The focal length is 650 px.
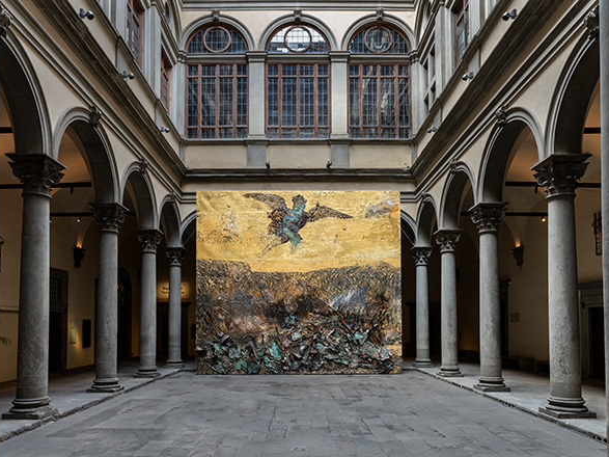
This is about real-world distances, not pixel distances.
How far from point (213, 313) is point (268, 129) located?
23.9 ft

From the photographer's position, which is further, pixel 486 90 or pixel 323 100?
pixel 323 100

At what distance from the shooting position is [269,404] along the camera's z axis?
13.1 metres

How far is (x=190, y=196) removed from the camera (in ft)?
74.3

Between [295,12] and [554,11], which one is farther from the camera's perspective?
[295,12]

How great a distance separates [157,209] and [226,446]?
36.0 feet

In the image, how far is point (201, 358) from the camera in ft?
65.5

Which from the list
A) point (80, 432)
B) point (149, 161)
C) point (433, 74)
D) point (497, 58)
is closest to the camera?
point (80, 432)

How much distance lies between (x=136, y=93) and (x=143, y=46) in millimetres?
2345

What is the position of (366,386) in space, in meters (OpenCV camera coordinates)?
(1.58, 4.02, 16.42)

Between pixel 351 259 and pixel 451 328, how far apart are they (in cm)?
407

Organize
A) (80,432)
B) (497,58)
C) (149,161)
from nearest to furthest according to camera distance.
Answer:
(80,432), (497,58), (149,161)

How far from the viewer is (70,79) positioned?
11.8 m

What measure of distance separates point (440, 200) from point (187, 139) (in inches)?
376

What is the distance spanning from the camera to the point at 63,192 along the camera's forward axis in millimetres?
19479

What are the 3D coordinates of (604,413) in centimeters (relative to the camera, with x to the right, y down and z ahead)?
(492, 304, 1062)

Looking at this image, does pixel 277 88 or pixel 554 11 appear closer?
pixel 554 11

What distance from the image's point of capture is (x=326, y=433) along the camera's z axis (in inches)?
385

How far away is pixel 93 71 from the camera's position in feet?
43.0

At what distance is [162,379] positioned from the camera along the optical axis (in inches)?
717

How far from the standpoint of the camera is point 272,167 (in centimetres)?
2304

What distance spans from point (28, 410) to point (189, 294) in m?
19.1

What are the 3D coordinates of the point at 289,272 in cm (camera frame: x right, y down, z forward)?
(-46, 140, 2047)
